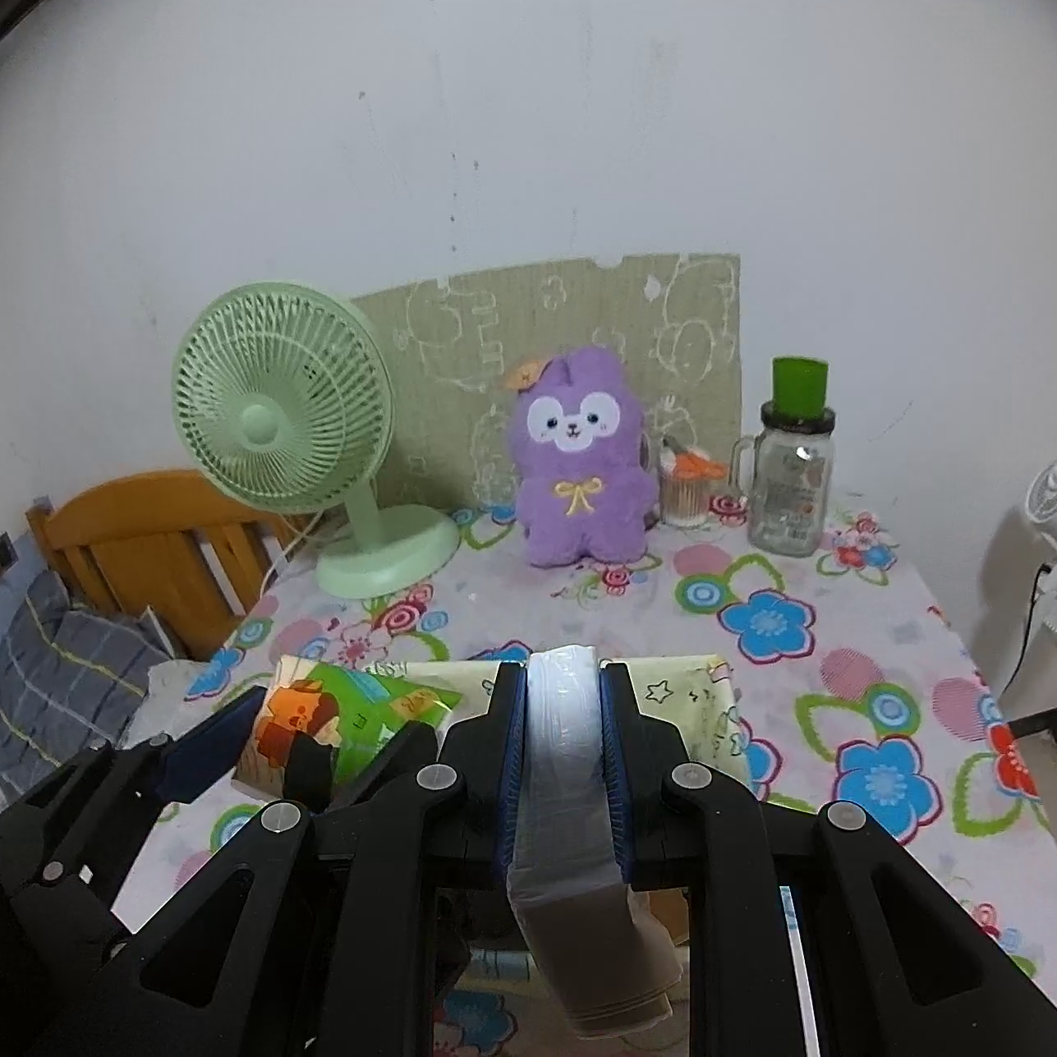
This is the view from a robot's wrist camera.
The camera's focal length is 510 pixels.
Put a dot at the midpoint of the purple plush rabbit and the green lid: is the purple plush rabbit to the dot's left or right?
left

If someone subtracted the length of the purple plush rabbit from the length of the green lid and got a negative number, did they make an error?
no

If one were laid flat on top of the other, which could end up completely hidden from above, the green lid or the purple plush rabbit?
the green lid

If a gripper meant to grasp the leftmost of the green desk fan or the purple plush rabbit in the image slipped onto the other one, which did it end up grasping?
the purple plush rabbit

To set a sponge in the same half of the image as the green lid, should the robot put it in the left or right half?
right

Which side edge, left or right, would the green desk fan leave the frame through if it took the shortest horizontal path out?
left

